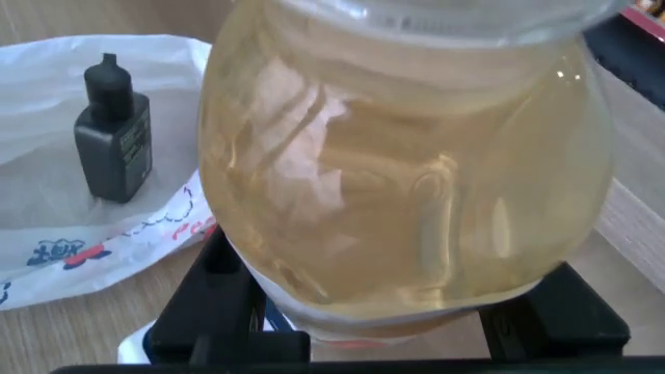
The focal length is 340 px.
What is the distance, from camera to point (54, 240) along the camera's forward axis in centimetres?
29.1

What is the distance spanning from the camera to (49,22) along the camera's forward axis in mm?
457

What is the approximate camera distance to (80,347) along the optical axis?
0.850ft

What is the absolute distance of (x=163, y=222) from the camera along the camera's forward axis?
28.7cm

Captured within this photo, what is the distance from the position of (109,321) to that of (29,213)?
12.6 centimetres

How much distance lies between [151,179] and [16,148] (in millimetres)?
117

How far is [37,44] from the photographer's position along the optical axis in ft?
0.93

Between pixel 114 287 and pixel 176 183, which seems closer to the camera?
pixel 114 287

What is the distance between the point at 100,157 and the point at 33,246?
0.09 metres

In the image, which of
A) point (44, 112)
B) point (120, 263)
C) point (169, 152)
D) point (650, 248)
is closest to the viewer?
point (650, 248)

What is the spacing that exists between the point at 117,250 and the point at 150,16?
0.45 m

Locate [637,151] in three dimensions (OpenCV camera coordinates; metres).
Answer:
(0.169, -0.019, 0.185)

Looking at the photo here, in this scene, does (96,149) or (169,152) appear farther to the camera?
(169,152)

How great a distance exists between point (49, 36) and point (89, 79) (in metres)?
0.28

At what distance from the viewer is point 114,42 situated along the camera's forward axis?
316 millimetres

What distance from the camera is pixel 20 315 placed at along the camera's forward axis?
0.26 meters

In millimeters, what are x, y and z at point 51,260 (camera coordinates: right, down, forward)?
(-233, 62, 280)

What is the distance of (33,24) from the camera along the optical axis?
44.4cm

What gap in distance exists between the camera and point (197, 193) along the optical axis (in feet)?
0.95

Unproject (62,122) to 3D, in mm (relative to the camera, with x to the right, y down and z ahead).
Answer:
(-265, -63, 333)

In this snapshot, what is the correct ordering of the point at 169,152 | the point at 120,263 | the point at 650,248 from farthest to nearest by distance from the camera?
the point at 169,152 > the point at 120,263 > the point at 650,248

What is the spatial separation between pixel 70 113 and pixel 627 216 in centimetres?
44.1
